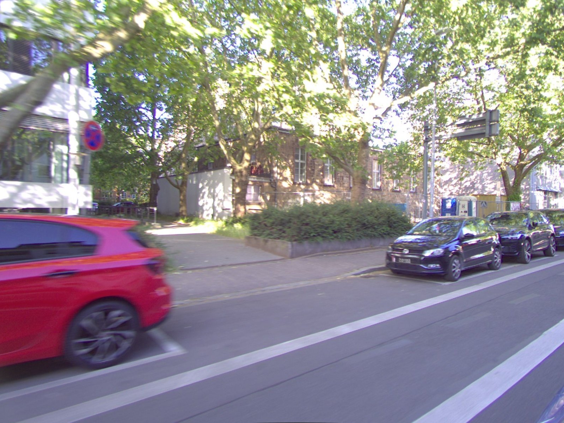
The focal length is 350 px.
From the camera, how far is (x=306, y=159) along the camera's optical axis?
1220 inches

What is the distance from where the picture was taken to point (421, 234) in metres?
8.37

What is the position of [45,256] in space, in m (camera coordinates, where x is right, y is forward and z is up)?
(-2.16, 3.31, -0.40)

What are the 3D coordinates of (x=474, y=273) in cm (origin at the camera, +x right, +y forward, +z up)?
(486, 861, -149)

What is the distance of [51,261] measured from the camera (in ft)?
11.0

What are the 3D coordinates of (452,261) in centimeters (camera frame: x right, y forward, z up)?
(380, 765, -106)

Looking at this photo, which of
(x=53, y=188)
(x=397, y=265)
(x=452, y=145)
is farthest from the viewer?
(x=452, y=145)

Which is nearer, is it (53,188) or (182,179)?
(53,188)

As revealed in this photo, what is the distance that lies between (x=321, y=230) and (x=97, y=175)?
1419 inches

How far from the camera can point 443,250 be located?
7664mm

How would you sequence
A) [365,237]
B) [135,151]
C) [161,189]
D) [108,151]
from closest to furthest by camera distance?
[365,237], [108,151], [161,189], [135,151]

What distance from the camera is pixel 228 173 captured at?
84.7 feet

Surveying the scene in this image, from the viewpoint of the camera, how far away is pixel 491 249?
8.85 meters

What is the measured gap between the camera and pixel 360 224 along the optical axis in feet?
38.1

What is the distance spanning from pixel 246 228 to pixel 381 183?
1119 inches

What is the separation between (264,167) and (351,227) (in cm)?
1852

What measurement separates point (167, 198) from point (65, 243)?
32943 millimetres

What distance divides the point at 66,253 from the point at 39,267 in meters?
0.25

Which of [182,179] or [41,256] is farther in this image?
[182,179]

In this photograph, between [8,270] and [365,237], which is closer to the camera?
[8,270]

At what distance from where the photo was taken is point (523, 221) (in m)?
12.0

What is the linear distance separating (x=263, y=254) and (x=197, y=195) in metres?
20.1

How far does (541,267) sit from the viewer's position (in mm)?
9389
